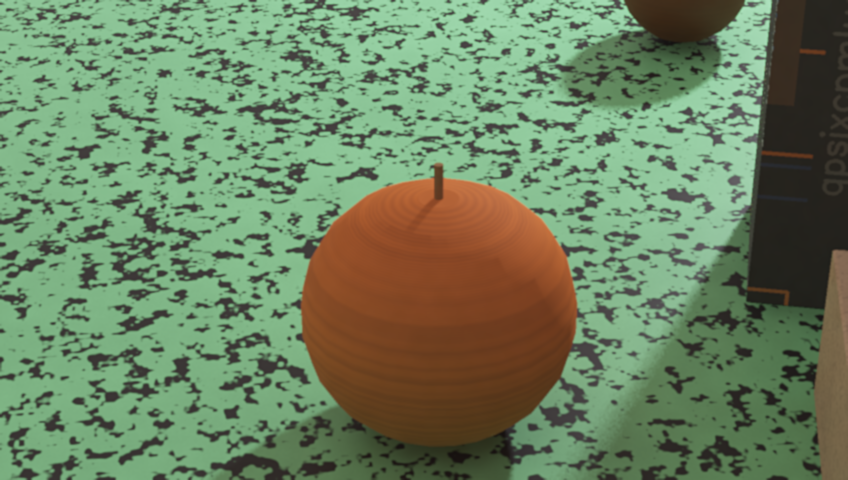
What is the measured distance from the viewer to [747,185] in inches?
24.01

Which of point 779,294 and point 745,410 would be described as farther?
point 779,294

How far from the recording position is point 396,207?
44.6 centimetres

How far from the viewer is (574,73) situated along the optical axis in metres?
0.701

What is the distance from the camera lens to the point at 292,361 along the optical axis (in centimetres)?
50.8

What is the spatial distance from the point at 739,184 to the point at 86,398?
257 millimetres

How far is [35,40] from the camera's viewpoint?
29.01 inches

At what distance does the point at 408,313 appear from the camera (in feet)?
1.404

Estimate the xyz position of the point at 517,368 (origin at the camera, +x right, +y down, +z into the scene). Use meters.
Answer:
(0.025, 0.034, 0.436)

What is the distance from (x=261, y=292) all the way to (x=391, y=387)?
12.1 cm

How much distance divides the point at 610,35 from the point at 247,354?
0.294 metres

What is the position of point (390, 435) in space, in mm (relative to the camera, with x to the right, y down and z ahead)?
(-9, 54, 453)

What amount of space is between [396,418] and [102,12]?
0.386 m

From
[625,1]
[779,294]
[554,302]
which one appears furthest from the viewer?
[625,1]

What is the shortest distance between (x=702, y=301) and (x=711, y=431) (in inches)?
2.85

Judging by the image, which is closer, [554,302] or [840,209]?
[554,302]

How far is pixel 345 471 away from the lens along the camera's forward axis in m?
0.460

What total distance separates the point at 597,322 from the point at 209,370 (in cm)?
12.4

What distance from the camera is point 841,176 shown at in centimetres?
50.9

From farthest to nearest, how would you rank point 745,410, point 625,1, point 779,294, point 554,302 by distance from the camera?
point 625,1, point 779,294, point 745,410, point 554,302

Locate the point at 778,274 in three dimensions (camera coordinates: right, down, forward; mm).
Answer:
(114, 11, 529)

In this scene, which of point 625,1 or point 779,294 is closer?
point 779,294

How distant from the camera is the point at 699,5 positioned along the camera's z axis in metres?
0.698
